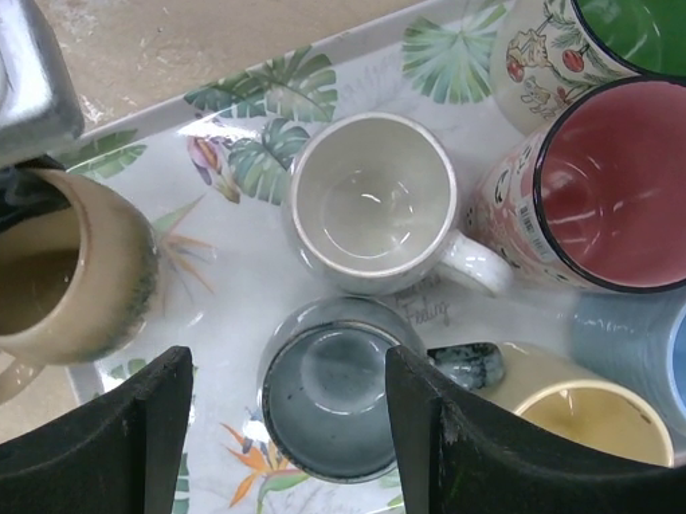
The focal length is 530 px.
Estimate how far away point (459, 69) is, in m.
0.325
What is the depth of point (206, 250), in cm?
34.6
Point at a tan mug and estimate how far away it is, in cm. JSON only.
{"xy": [97, 259], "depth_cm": 24.0}
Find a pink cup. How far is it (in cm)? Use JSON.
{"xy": [600, 201], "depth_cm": 29.3}
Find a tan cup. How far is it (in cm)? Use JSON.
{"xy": [547, 389], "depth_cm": 23.5}
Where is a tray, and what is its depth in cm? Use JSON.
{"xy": [200, 161], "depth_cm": 34.4}
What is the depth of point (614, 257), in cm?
27.6
